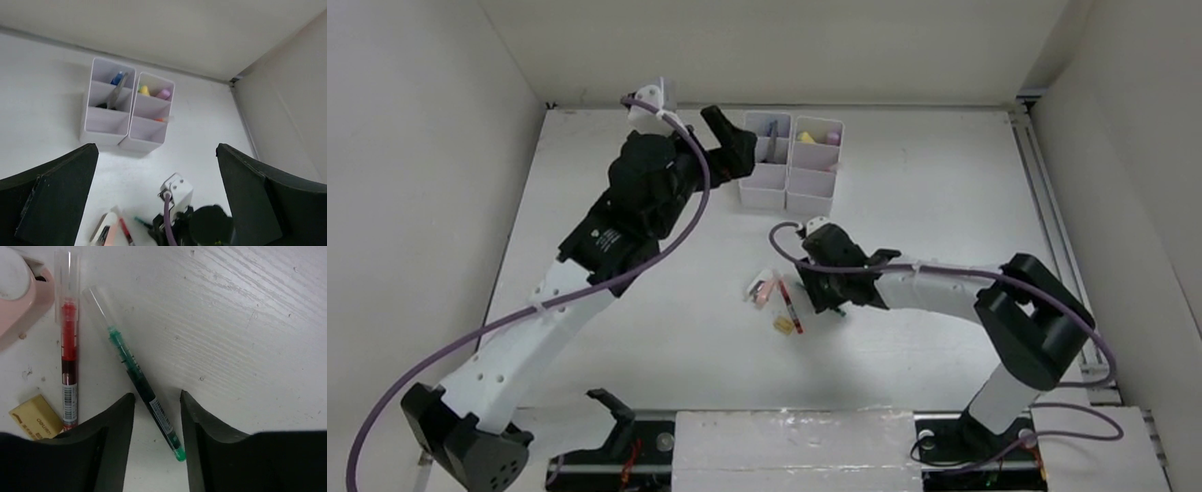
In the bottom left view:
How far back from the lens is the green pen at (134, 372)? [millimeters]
140 millimeters

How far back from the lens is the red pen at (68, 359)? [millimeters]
135 millimeters

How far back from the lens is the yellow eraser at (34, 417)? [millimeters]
146 millimeters

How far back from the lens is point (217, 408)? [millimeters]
155 millimeters

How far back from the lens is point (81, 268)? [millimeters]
126 millimeters

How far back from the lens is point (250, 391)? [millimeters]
150 millimeters

